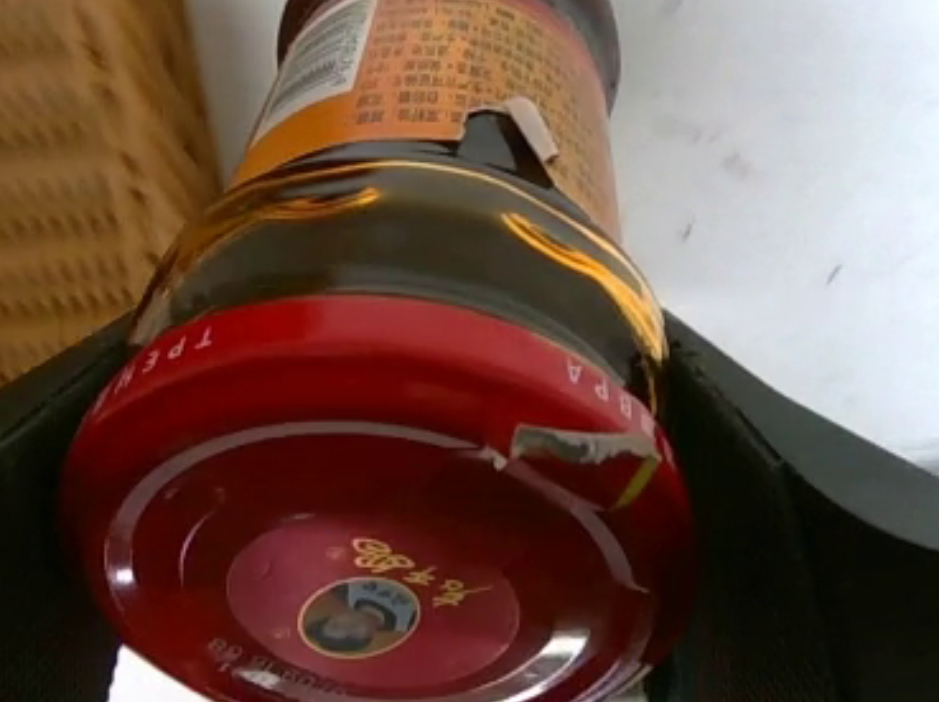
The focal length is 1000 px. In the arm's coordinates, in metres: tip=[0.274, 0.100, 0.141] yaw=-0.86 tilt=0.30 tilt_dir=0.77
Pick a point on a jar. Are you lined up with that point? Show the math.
Jar: pixel (377, 497)
Where the gripper would land: (406, 329)
Offset right in the picture ≈ 0.000 m
Offset up in the picture ≈ 0.026 m, ignoring height (the point only appears below the landing spot because of the viewpoint)
Picture right, in the arm's axes = (cos(yaw), sin(yaw)) = (cos(-0.86), sin(-0.86)) = (0.652, -0.758)
Picture up, in the arm's axes = (-sin(yaw), cos(yaw)) = (0.758, 0.652)
Move = offset right * picture right + offset up * picture up = 0.000 * (0.652, -0.758) + 0.026 * (0.758, 0.652) = (0.020, 0.017) m
Target = tip + move = (0.274, 0.100) + (0.020, 0.017) = (0.294, 0.117) m
Distance to move = sqrt(0.020^2 + 0.017^2) = 0.026 m
Lined up (within 0.02 m)? 0.026 >= 0.02, so no
